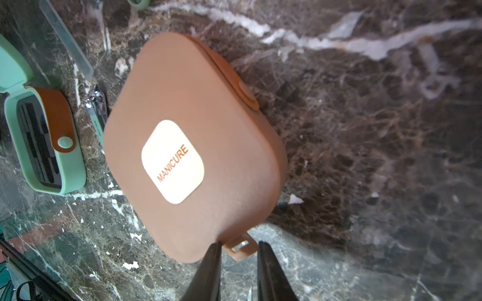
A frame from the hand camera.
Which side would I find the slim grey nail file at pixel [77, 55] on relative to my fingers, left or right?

To reach the slim grey nail file at pixel [77, 55], the hand has to go left.

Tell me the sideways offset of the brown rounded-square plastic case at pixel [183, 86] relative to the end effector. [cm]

Centering the tool tip on the brown rounded-square plastic case at pixel [183, 86] calls for a sideways translation of 2.9 centimeters to the left.

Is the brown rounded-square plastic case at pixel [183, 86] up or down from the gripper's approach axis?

In the gripper's own frame, the vertical direction toward the brown rounded-square plastic case at pixel [183, 86] is up.

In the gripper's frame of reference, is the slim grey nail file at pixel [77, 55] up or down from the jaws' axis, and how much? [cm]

For the arm to point straight at the slim grey nail file at pixel [77, 55], its up/down shift in the gripper's own frame is 9.5 centimeters up.

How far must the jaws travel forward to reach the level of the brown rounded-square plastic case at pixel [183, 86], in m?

Along the tool axis, the brown rounded-square plastic case at pixel [183, 86] sits beyond the tool tip by 0.027 meters.

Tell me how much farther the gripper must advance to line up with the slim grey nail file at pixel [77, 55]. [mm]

The remaining forward travel before the fingers are even with the slim grey nail file at pixel [77, 55] is 115 millimeters.

